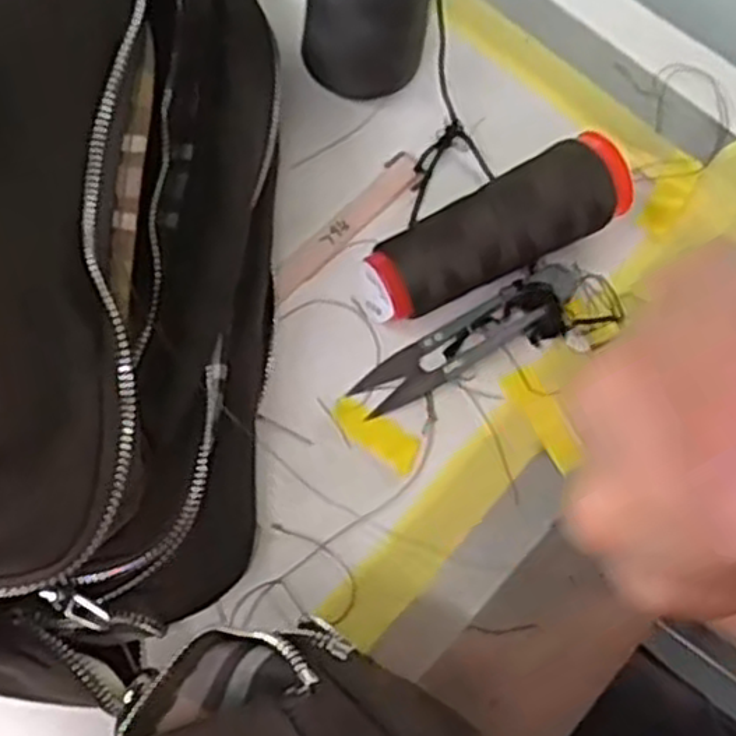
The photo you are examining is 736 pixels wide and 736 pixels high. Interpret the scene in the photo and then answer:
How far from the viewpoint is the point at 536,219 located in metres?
0.383

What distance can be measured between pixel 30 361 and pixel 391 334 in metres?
0.173

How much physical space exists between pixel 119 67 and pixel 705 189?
0.872 ft

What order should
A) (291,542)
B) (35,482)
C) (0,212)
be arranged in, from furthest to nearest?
(291,542), (0,212), (35,482)

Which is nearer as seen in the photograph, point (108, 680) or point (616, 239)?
point (108, 680)

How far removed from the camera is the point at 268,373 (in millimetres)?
384

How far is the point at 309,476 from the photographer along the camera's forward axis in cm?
37.2

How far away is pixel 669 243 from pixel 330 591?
21.5cm

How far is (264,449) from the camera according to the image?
1.226ft

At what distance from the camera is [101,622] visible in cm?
31.6

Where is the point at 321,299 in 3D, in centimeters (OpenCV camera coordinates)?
(-2.0, -2.9, 40.0)

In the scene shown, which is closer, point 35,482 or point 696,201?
point 35,482

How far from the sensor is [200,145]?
0.359 meters

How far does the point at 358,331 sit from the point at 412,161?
0.087 meters

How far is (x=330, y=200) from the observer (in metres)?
0.420

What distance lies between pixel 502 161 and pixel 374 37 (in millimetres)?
78

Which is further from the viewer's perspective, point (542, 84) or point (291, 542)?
point (542, 84)

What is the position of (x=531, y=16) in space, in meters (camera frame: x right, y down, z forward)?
(0.081, -0.175, 0.474)

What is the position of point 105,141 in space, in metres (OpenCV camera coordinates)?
(-0.086, -0.075, 0.310)

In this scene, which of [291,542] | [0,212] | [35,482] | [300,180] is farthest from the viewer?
[300,180]

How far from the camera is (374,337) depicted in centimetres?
39.7

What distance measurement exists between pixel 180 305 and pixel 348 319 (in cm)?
8.5

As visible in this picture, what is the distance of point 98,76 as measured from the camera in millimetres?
310
